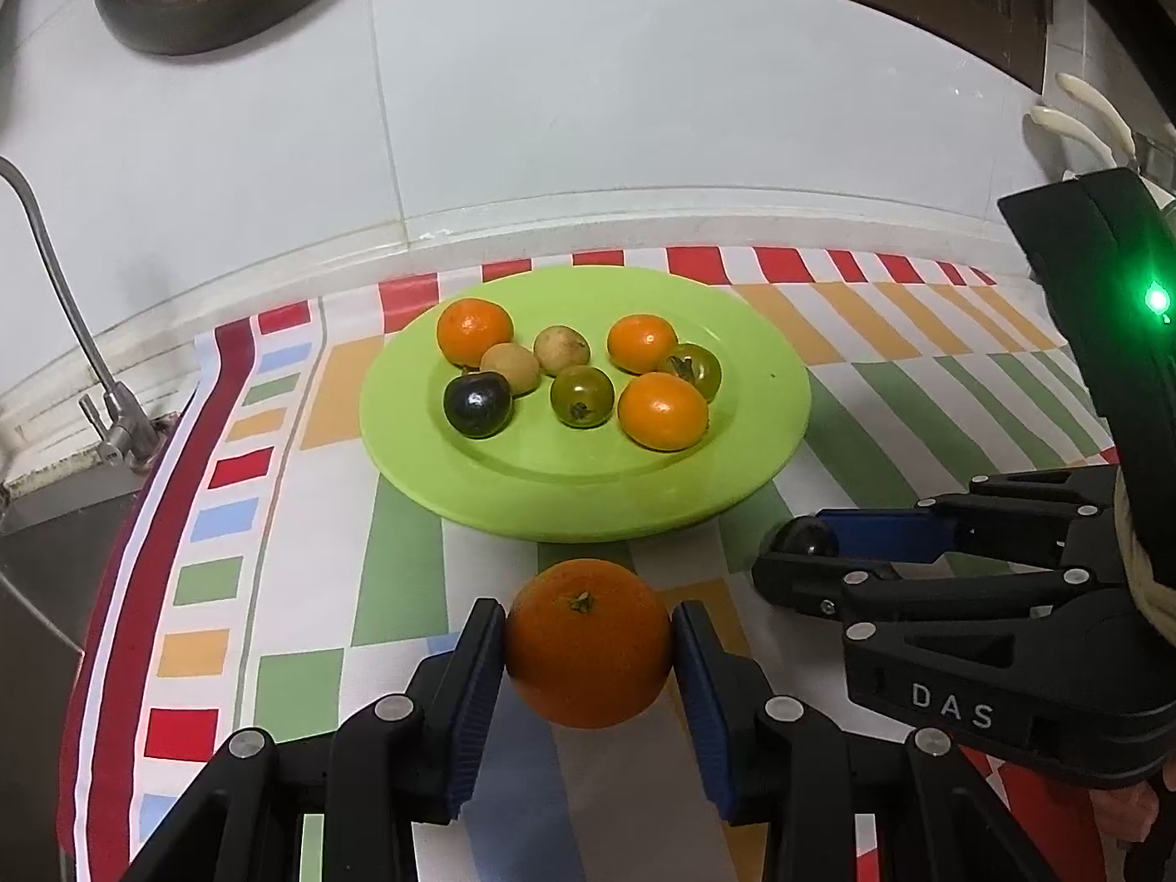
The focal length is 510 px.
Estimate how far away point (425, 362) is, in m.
0.254
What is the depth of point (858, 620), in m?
0.112
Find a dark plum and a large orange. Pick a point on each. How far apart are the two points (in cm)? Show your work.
Dark plum: at (476, 406), depth ~ 21.3 cm
Large orange: at (589, 641), depth ~ 10.2 cm
Offset across the image ~ 8.1 cm
Depth offset = 21.3 - 10.2 = 11.1 cm
Total distance = sqrt(offset across the image**2 + depth offset**2) = sqrt(8.1**2 + 11.1**2) = 13.7 cm
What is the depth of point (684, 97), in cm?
27.8
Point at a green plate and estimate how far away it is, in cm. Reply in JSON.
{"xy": [427, 451], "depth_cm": 20.7}
